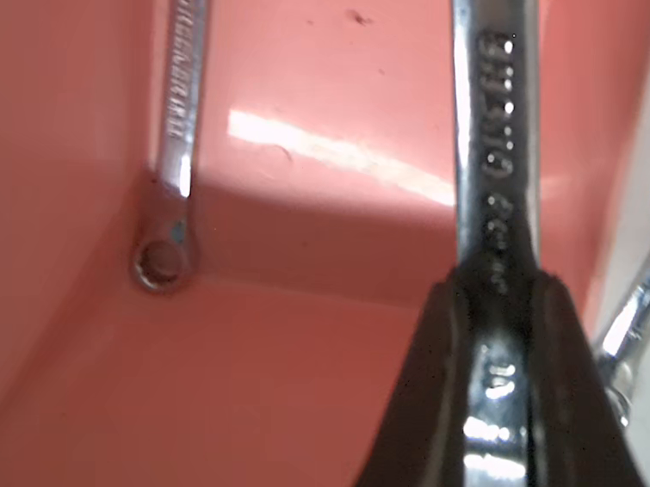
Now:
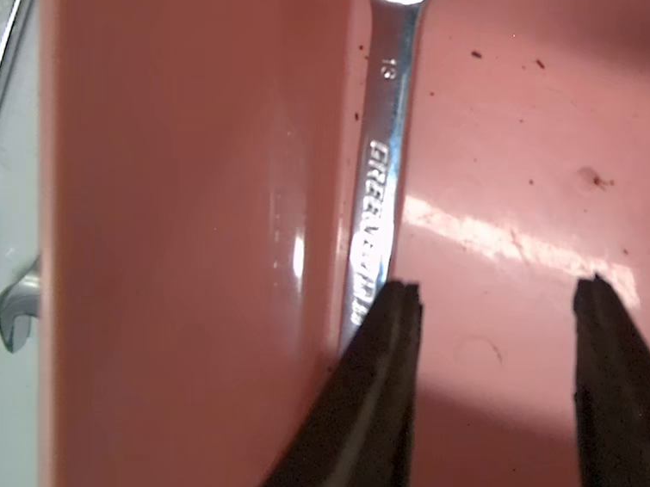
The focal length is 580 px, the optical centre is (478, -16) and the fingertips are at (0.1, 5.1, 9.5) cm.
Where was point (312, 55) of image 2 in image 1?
out of view
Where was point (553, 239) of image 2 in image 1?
[326, 65]
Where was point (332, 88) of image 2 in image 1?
out of view
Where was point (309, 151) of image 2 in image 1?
[128, 3]
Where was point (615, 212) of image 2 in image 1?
[373, 43]
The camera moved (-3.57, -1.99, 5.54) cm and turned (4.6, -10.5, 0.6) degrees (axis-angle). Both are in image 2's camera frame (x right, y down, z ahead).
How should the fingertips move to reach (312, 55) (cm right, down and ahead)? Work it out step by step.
Same point in image 1: out of view, so can't triangulate
Estimated depth: about 14.3 cm
Right of the camera: about -4.1 cm
Down from the camera: about 1.6 cm
Offset = (right, down, depth) - fingertips = (-4.1, 1.6, 14.3) - (0.1, 5.1, 9.5) = (-4.2, -3.5, 4.8) cm
Would closing now pinch that exact spot? no
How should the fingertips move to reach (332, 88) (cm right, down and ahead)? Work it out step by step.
Same point in image 1: out of view, so can't triangulate
Estimated depth: about 15.3 cm
Right of the camera: about -3.9 cm
Down from the camera: about 2.5 cm
Offset = (right, down, depth) - fingertips = (-3.9, 2.5, 15.3) - (0.1, 5.1, 9.5) = (-4.0, -2.6, 5.8) cm
Would closing now pinch that exact spot? no
